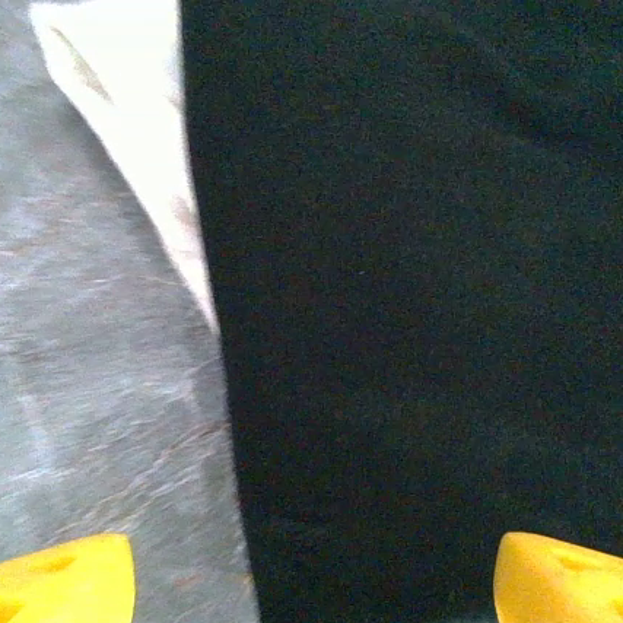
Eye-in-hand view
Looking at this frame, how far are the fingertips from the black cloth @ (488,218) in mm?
135

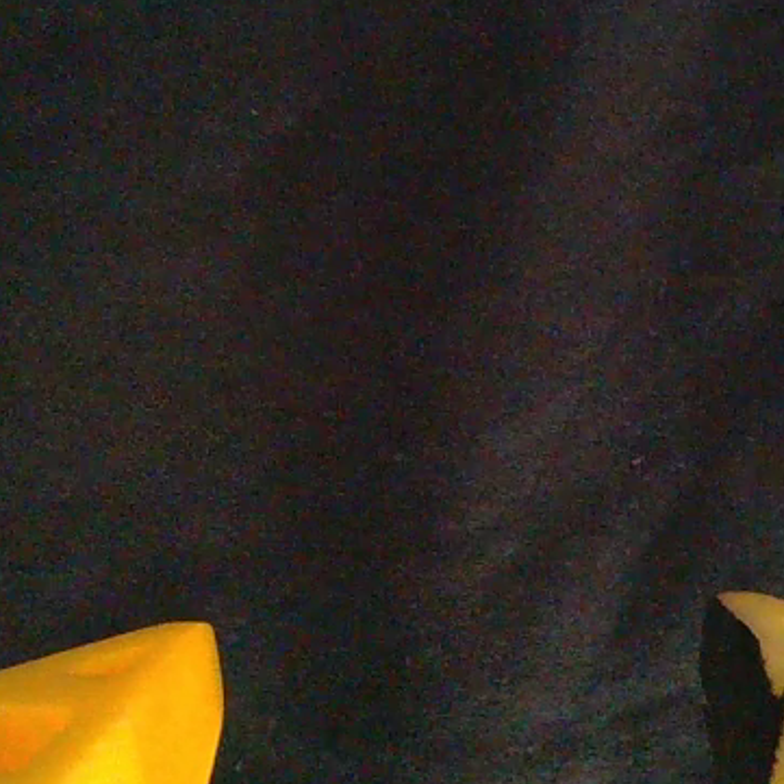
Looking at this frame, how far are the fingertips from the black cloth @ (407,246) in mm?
51

